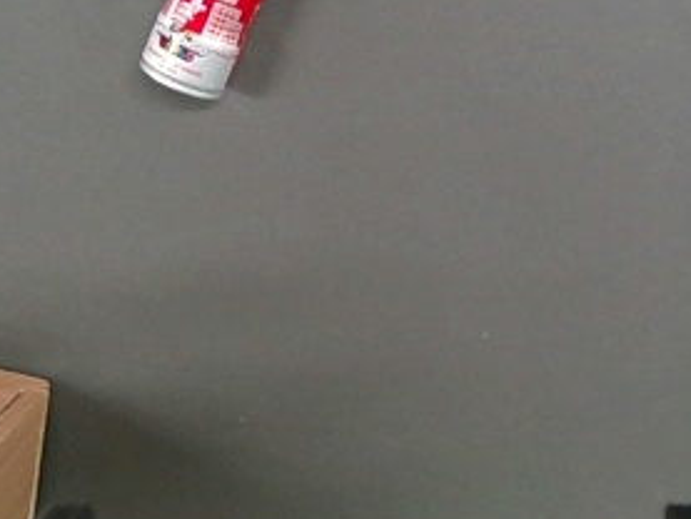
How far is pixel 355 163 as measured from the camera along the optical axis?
622 mm

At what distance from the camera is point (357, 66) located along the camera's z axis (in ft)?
1.972

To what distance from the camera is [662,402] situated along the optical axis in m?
0.660

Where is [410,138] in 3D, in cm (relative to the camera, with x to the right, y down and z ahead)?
(4.2, -7.8, 61.4)

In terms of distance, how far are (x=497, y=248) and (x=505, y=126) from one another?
0.082 m

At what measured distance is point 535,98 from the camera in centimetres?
59.9

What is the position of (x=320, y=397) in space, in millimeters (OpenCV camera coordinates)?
(-16, 95, 678)

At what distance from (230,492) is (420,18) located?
360mm

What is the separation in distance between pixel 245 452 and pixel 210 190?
192mm

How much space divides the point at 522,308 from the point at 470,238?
6.1 cm

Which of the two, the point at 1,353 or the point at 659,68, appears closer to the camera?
the point at 659,68

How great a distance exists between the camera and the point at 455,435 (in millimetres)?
680

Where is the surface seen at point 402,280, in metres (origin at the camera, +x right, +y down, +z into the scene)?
(0.039, 0.013, 0.645)

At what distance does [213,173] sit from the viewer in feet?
2.072

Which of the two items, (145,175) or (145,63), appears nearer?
(145,63)

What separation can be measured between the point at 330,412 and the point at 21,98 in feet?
0.959

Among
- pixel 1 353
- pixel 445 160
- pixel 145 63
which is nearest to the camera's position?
pixel 145 63

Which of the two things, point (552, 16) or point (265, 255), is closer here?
point (552, 16)

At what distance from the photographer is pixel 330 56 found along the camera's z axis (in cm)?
60.0

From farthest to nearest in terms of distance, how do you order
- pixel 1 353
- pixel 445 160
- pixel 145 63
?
pixel 1 353, pixel 445 160, pixel 145 63

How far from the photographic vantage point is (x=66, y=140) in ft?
2.073

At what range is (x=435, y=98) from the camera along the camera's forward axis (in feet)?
1.981

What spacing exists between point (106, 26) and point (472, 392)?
0.342 meters
